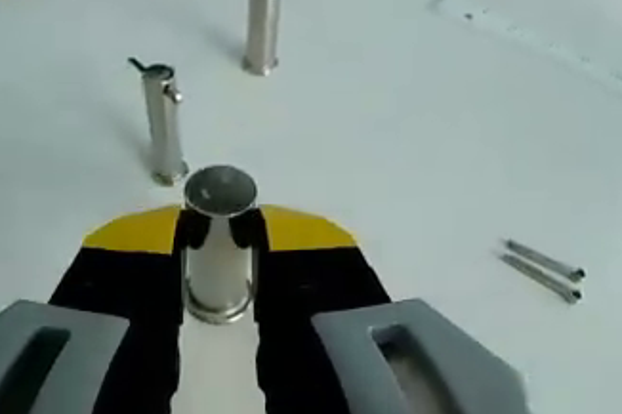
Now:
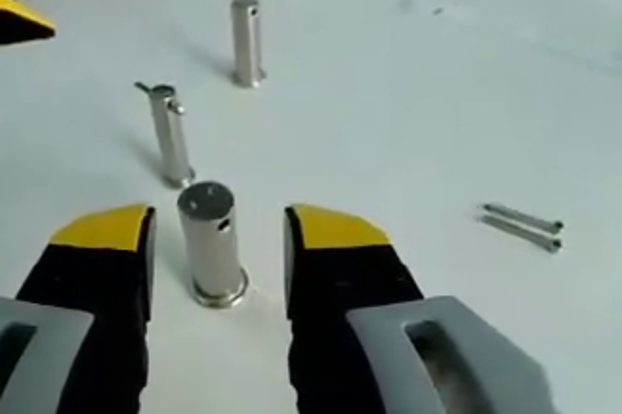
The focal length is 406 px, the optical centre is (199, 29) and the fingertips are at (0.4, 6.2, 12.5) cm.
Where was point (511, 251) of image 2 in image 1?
[531, 298]
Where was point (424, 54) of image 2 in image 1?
[450, 62]
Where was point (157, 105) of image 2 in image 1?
[151, 88]
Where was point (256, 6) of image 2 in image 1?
out of view
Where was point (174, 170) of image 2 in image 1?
[165, 164]
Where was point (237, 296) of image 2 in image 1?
[238, 311]
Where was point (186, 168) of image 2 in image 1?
[178, 163]
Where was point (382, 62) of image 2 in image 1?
[406, 64]
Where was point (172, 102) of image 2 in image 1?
[170, 86]
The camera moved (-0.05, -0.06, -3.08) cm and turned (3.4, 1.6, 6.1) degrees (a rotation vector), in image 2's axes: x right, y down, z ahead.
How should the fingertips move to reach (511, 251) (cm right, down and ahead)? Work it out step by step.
Match in image 1: (531, 298)
Lens distortion: too large to triangulate
Depth ≈ 13.2 cm
Right of the camera ≈ 15.4 cm
Down from the camera ≈ 11.0 cm
Offset = (right, down, depth) − fingertips = (15.4, 11.0, 13.2) − (0.4, 6.2, 12.5) = (15.0, 4.8, 0.7) cm
Between the fingers? no
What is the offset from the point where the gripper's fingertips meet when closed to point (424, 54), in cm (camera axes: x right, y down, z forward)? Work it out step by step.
Match in image 1: (450, 62)
Lens distortion: too large to triangulate
Depth ≈ 30.7 cm
Right of the camera ≈ 19.1 cm
Down from the camera ≈ 2.1 cm
Offset = (right, down, depth) − fingertips = (19.1, 2.1, 30.7) − (0.4, 6.2, 12.5) = (18.7, -4.1, 18.2) cm
Between the fingers? no
